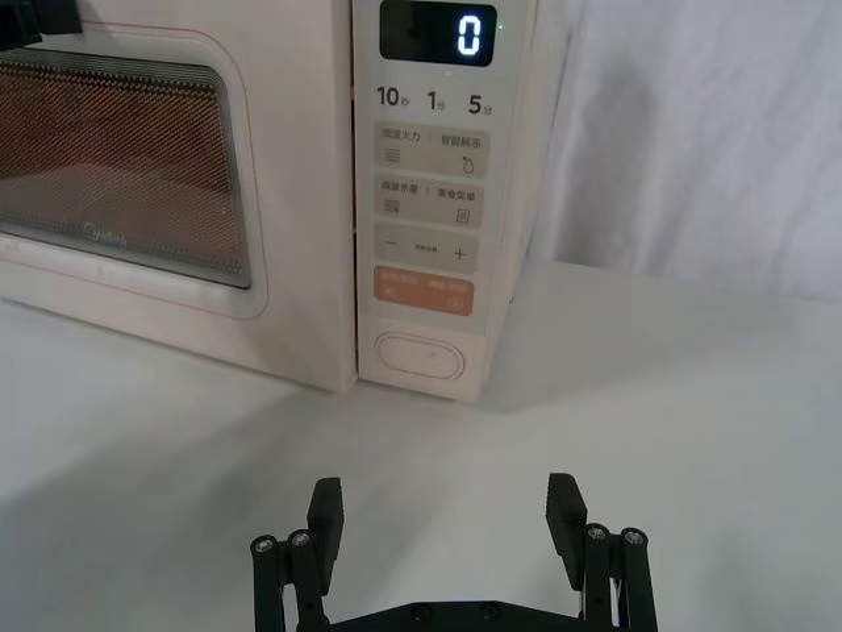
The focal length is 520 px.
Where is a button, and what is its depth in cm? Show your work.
Position in the image: (424, 357)
Edges: (376, 347), (463, 365)
Apparent size = sqrt((463 - 376)^2 + (365 - 347)^2) = 89 px
Physical size ≈ 5.6 cm
Distance from the camera = focal length * physical size / apparent size = 520 * 5.6 / 89 = 32.7 cm
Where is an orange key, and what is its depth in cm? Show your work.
Position in the image: (421, 291)
Edges: (373, 281), (473, 299)
Apparent size = sqrt((473 - 373)^2 + (299 - 281)^2) = 102 px
Physical size ≈ 5.8 cm
Distance from the camera = focal length * physical size / apparent size = 520 * 5.8 / 102 = 29.6 cm
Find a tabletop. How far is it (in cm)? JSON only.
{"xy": [684, 396], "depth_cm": 36.7}
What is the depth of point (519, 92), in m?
0.232
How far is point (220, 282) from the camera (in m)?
0.342
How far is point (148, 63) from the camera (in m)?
0.274
